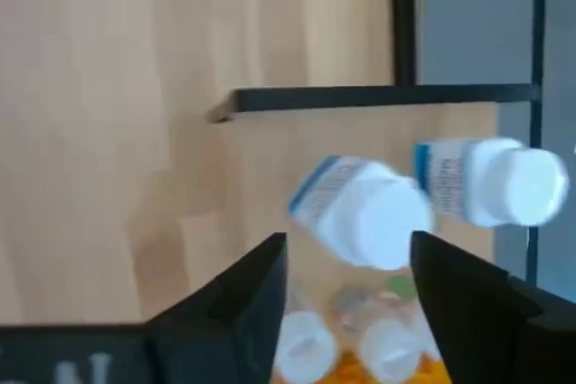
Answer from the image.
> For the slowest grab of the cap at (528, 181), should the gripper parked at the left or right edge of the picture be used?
left
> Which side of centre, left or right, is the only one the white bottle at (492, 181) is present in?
right
